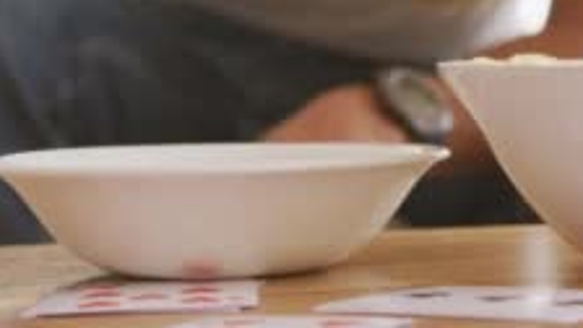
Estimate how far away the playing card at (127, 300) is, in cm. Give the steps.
Edge pixels: (39, 299), (260, 293)
Actual size ≈ 6.5 cm
Size in the image = √((260 - 39)² + (299 - 293)²) = 221 px
Focal length ≈ 3530 px
Distance = focal length × actual size / size in the image = 3530 × 6.5 / 221 = 103.8 cm
